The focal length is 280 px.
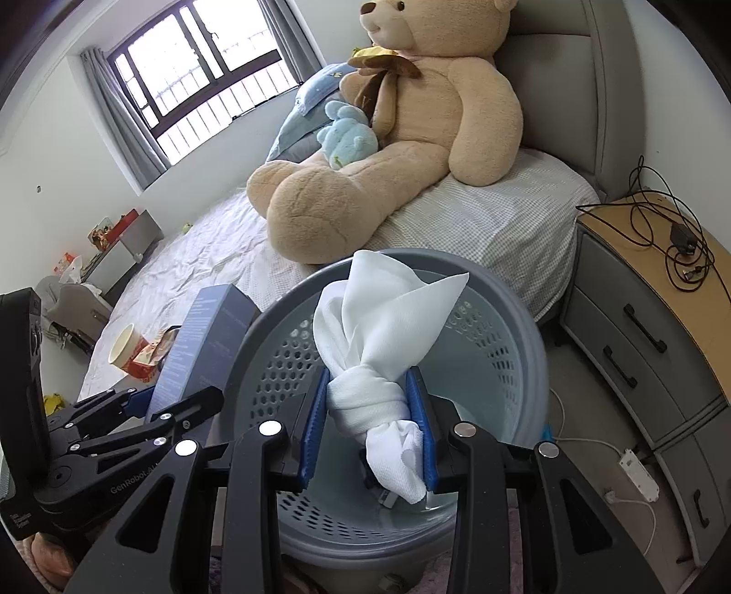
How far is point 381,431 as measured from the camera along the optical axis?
9.5cm

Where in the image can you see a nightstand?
(653, 320)

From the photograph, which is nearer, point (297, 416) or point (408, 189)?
point (297, 416)

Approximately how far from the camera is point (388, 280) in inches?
5.55

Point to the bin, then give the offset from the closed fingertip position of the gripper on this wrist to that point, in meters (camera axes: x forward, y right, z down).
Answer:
[494, 347], offset (0.094, 0.108, -0.006)

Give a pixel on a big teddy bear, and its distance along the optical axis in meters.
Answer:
(388, 151), 0.598 meters

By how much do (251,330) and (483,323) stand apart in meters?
0.217

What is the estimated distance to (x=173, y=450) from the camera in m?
0.061

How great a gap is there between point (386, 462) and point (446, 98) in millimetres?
733

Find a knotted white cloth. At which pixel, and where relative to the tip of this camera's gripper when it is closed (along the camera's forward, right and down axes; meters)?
(379, 338), offset (-0.009, 0.004, -0.025)

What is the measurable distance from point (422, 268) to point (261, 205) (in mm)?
578

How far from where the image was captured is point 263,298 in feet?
1.774

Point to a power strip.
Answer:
(640, 475)

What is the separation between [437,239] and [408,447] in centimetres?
45.1

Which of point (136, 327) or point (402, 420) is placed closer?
point (402, 420)

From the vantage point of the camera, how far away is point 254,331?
26.3 centimetres

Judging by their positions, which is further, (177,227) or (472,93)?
(177,227)

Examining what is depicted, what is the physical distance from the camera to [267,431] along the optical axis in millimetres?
75

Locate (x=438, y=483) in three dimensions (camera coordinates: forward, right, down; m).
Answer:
(0.064, 0.019, 0.046)

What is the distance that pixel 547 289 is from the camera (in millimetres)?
508

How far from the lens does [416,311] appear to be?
0.131 m

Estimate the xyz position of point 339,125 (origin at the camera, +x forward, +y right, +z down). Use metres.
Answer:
(0.602, -0.070, -0.476)
